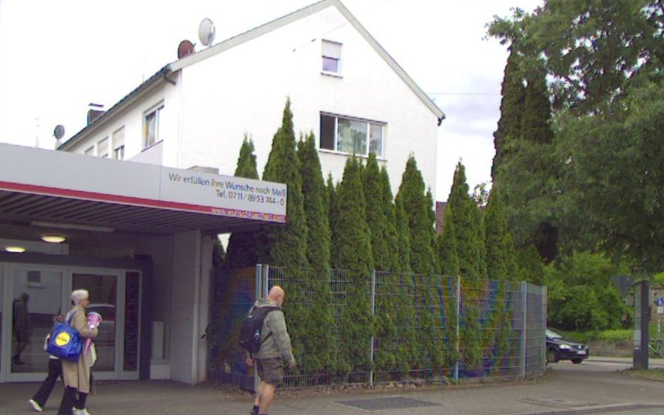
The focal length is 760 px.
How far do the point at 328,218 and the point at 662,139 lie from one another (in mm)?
8244

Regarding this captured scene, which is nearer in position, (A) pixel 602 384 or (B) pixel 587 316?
(A) pixel 602 384

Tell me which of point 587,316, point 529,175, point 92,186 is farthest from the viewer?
point 587,316

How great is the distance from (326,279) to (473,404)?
352cm

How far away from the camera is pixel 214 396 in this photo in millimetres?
11420

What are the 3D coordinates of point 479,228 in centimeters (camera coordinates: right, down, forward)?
(320, 48, 1751)

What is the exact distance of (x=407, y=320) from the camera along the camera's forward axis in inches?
592

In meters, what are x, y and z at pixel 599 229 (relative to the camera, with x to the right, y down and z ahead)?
(7.45, 0.66, 22.92)

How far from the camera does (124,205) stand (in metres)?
11.7

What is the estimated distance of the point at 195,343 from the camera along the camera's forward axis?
46.2 feet

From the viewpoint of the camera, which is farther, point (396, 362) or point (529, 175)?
point (529, 175)

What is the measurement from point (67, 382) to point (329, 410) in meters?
3.76

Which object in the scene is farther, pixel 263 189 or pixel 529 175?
pixel 529 175

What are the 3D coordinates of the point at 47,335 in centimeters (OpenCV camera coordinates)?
(-351, 149, 897)

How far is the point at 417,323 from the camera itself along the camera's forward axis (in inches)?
600

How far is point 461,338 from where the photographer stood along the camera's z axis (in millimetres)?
16136

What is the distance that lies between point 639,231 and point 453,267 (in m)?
8.47

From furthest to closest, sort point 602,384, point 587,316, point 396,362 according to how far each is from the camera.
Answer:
point 587,316
point 602,384
point 396,362

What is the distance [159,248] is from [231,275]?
2.52m

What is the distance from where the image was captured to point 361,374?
1429 centimetres

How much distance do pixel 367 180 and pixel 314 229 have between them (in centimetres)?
182

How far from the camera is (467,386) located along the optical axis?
14344 mm

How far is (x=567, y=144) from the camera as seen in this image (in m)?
19.3
